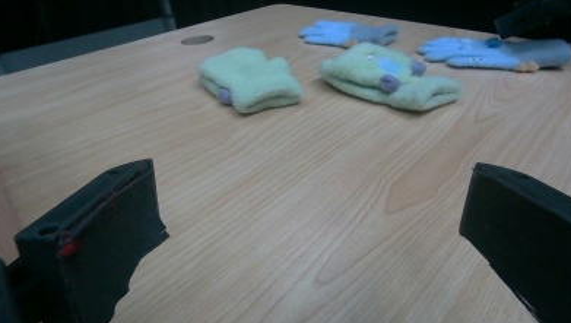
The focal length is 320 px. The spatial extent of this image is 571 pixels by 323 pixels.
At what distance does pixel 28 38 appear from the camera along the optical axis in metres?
1.352

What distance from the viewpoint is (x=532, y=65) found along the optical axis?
30.7 centimetres

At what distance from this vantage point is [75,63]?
0.417 m

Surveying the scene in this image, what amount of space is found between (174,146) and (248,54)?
0.452 feet

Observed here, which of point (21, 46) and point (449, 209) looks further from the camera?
point (21, 46)

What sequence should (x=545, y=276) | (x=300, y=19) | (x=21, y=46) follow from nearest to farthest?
(x=545, y=276)
(x=300, y=19)
(x=21, y=46)

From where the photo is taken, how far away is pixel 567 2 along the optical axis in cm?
29.0

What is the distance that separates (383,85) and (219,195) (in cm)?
16.4

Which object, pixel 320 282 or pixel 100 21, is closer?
pixel 320 282

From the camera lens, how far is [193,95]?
0.312 meters

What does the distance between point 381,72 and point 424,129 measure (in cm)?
6.4

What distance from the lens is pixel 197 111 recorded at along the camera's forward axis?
11.14 inches

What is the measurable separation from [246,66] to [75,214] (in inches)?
10.51

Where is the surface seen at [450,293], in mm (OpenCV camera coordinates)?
(71, 56, 136)

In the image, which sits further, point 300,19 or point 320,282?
point 300,19

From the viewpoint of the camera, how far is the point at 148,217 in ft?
0.275

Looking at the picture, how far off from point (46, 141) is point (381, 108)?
0.281 metres

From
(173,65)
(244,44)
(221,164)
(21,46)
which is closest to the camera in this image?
(221,164)

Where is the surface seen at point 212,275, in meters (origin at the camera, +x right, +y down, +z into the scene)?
(-0.034, 0.054, 0.148)

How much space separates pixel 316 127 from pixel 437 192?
10.2 centimetres

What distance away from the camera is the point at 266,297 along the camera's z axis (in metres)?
0.138

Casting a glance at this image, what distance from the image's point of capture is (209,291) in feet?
0.463

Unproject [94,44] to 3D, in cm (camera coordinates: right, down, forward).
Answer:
(-92.3, -56.4, 150.6)
